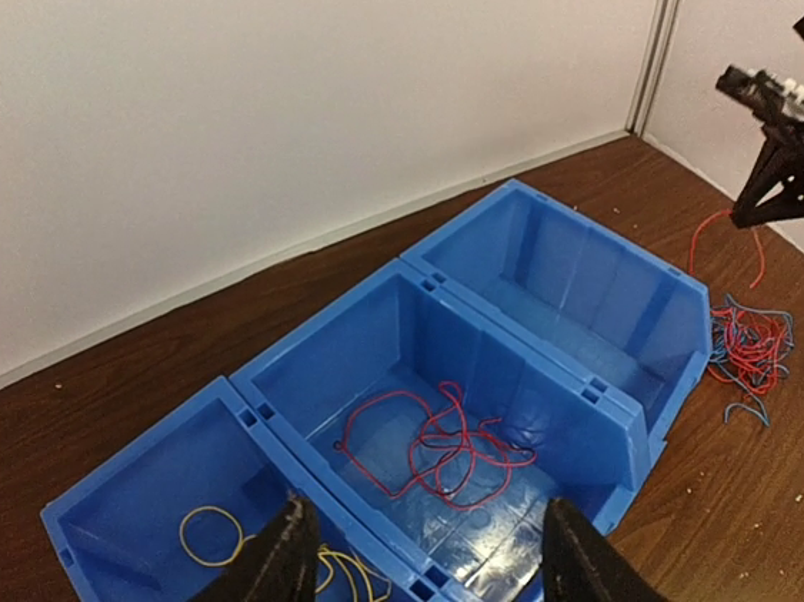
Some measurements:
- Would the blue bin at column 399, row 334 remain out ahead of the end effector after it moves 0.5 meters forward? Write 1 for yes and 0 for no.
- 0
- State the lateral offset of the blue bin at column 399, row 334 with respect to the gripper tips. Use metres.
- Left by 0.025 meters
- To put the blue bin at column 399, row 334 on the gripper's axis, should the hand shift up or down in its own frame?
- Down
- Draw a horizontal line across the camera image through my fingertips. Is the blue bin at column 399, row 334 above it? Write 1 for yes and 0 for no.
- 1
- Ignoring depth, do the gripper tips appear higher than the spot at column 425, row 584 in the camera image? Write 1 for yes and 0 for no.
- 1
